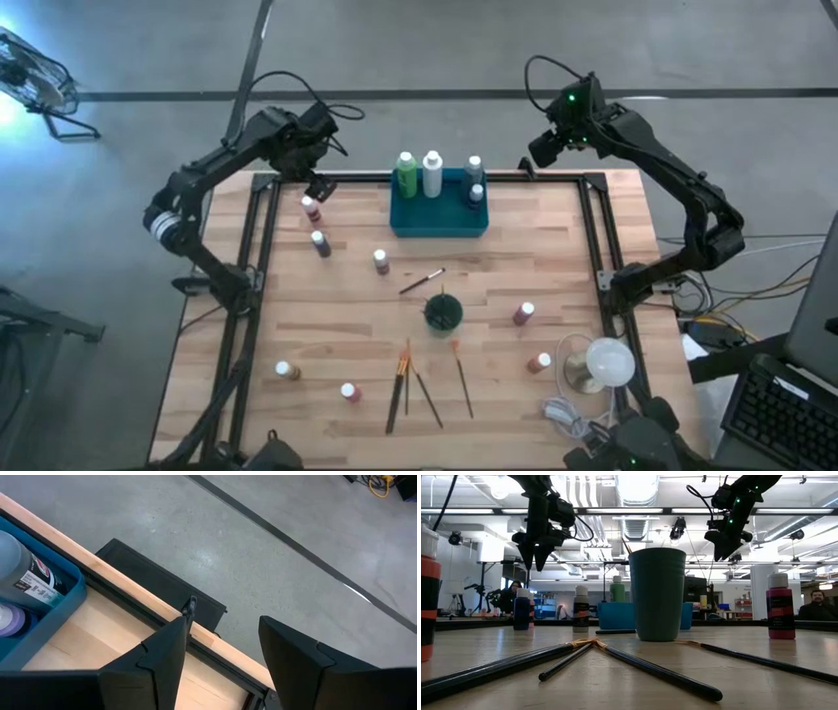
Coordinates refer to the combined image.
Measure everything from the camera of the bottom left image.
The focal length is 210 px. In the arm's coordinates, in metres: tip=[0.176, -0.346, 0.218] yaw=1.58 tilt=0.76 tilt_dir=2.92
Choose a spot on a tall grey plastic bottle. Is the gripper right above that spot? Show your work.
Tall grey plastic bottle: pixel (23, 569)
Where the gripper would land: (182, 657)
Offset right in the image ~ -0.154 m
Offset up in the image ~ 0.059 m
Image right, in the arm's axes = (cos(yaw), sin(yaw)) = (cos(1.58), sin(1.58)) = (-0.009, 1.000)
Image up, in the arm's axes = (-sin(yaw), cos(yaw)) = (-1.000, -0.009)
Move = offset right * image right + offset up * image up = -0.154 * (-0.009, 1.000) + 0.059 * (-1.000, -0.009) = (-0.058, -0.155) m
Target = tip + move = (0.176, -0.346) + (-0.058, -0.155) = (0.118, -0.501) m
Length of the move = sqrt((-0.058)**2 + (-0.155)**2) = 0.165 m
Lined up (within 0.02 m)? 0.165 >= 0.02, so no
